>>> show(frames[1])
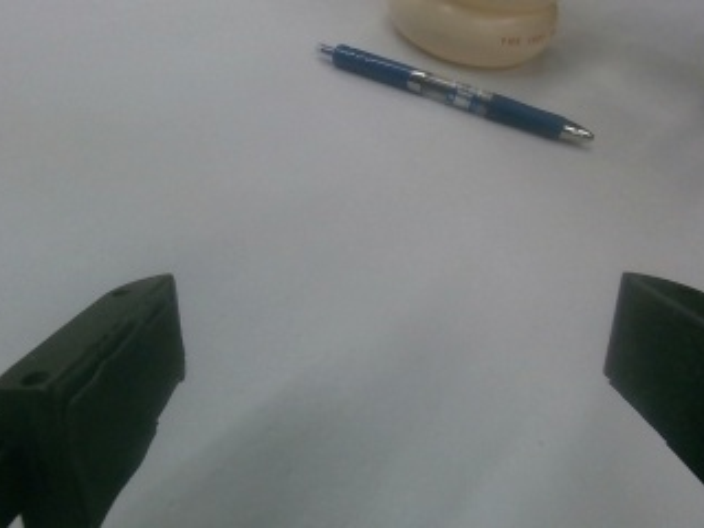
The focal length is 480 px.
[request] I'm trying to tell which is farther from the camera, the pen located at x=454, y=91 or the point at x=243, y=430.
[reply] the pen located at x=454, y=91
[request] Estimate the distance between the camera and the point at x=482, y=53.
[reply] 0.264 m
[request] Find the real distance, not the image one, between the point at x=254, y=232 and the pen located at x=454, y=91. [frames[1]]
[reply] 0.136 m
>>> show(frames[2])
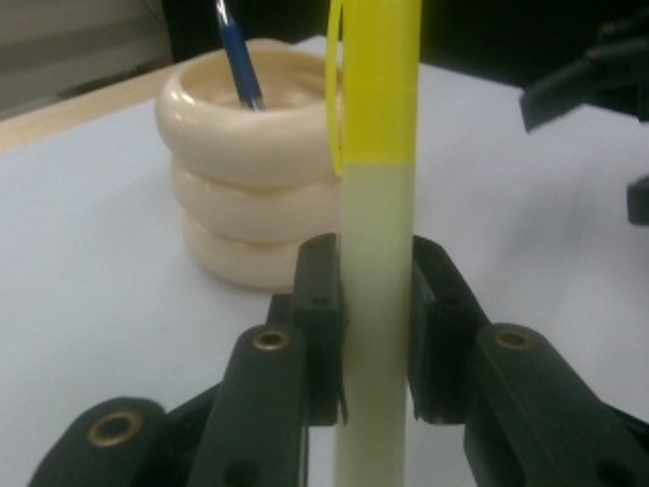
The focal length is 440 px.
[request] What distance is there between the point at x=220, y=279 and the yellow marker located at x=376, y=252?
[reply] 0.171 m
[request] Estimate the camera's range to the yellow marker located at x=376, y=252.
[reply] 0.087 m
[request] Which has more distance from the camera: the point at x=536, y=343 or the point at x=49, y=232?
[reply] the point at x=49, y=232
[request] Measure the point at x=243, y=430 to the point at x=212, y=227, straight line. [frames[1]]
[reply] 0.077 m
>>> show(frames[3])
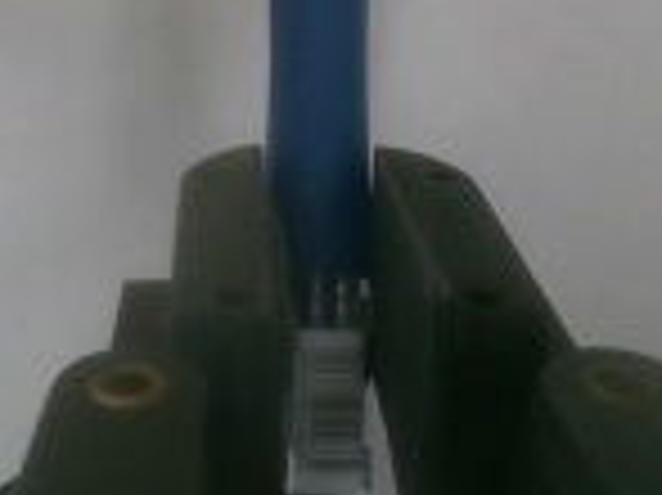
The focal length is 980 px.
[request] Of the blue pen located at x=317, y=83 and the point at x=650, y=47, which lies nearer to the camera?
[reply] the blue pen located at x=317, y=83
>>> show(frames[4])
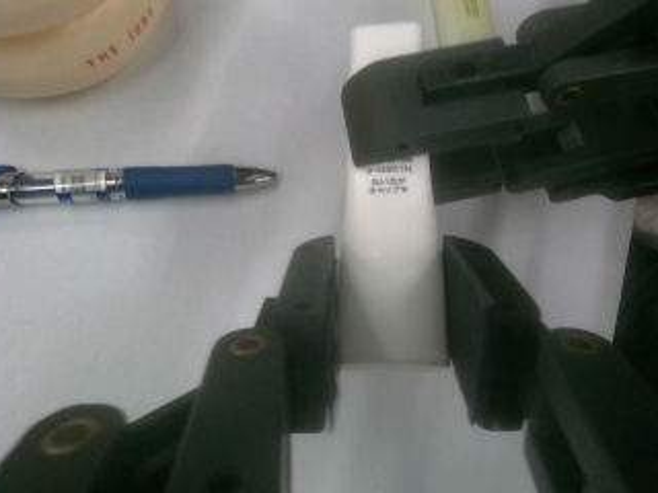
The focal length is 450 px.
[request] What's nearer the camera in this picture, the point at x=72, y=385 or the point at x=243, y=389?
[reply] the point at x=243, y=389
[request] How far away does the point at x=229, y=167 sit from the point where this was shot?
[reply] 0.168 m
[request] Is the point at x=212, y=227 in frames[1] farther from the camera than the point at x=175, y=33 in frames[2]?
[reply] no
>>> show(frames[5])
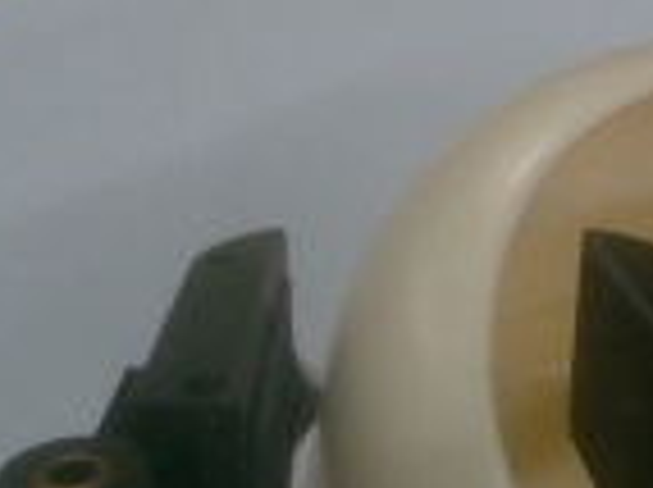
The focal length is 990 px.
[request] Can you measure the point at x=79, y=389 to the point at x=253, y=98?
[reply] 0.077 m
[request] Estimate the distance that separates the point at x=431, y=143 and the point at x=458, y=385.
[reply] 0.149 m
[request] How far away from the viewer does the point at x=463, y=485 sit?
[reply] 0.072 m
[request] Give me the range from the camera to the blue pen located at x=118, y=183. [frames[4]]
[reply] 0.160 m
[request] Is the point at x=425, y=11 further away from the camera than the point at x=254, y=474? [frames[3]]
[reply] yes
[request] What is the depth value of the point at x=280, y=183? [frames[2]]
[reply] 0.191 m
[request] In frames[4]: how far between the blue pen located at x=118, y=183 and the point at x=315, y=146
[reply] 0.076 m
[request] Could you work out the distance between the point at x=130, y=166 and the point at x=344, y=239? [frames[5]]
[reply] 0.048 m
